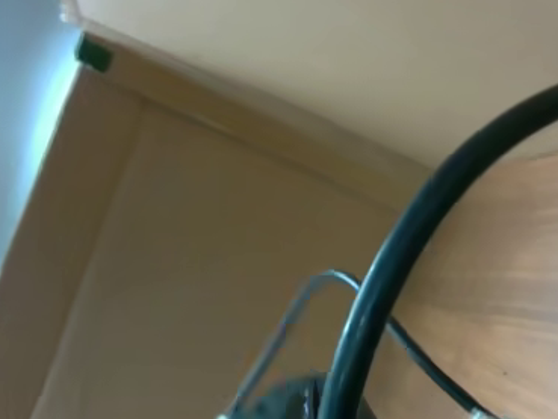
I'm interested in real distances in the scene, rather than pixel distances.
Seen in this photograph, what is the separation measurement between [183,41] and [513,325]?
706 millimetres

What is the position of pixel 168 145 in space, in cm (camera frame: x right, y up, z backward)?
(-21.0, 12.2, -98.5)

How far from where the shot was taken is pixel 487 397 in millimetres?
647

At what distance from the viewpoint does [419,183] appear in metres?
1.013

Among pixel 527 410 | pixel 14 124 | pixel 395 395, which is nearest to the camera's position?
pixel 527 410

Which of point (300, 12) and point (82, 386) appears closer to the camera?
point (300, 12)

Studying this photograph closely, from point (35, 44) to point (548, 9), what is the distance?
1.420 metres

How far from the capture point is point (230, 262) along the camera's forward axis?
38.46 inches

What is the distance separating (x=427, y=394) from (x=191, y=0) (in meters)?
0.715

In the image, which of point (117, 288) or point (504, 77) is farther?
point (117, 288)

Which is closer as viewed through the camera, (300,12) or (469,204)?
(300,12)

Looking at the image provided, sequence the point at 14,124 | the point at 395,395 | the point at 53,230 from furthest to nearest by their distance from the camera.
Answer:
the point at 14,124, the point at 53,230, the point at 395,395

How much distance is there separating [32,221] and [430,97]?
2.424 ft

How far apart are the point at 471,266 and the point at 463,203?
0.503ft

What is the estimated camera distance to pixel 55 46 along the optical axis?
147.8 cm

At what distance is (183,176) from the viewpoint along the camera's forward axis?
985 millimetres

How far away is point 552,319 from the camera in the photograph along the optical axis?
587 millimetres

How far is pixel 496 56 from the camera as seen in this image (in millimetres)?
543

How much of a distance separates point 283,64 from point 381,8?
27.4 cm

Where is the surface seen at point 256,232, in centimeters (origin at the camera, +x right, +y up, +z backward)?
(-4.2, -4.6, -98.7)

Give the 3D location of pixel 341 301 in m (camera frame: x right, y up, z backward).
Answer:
(0.129, -0.189, -0.986)

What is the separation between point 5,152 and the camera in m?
1.460

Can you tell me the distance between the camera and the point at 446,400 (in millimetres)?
731
